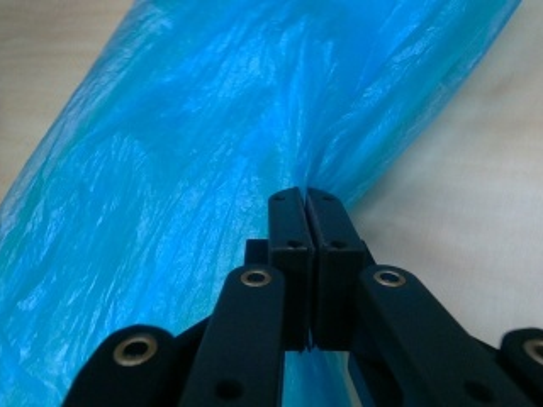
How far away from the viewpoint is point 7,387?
10.5 centimetres

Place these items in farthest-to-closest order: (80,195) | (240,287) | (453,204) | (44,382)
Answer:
1. (80,195)
2. (453,204)
3. (44,382)
4. (240,287)

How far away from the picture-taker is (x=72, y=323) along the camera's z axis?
0.114 meters

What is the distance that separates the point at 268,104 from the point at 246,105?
0.036ft

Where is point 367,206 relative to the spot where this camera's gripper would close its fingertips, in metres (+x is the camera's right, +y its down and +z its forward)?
(0.024, -0.006, 0.006)

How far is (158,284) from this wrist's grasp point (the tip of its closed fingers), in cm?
4.6

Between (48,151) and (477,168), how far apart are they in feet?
0.600

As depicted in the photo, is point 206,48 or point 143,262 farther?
point 206,48

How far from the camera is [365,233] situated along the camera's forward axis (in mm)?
127

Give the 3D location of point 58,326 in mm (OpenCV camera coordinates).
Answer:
(-67, 39, 115)

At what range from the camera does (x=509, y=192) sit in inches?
4.83

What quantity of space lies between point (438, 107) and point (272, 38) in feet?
0.278

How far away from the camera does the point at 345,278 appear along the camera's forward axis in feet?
0.251

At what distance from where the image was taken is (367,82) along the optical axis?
0.437 feet

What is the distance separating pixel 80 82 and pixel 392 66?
0.536ft

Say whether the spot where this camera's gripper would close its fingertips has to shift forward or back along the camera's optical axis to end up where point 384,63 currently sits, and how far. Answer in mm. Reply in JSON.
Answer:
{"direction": "forward", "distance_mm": 24}

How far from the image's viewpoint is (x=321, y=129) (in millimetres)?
125

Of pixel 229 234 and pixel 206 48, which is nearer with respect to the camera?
pixel 229 234

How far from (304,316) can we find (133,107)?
0.136m

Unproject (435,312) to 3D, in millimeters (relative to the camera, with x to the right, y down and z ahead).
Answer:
(27, 18, 62)

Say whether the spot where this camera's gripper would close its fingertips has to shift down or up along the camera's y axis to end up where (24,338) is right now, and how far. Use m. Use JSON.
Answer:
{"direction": "down", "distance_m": 0.037}

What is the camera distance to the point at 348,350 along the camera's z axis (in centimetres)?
8.0

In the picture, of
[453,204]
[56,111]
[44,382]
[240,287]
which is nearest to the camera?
[240,287]

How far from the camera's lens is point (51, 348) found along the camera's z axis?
110 millimetres

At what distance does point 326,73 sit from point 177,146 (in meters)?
0.069

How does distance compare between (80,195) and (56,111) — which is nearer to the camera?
(80,195)

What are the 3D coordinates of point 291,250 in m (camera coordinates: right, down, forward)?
(0.004, 0.010, 0.077)
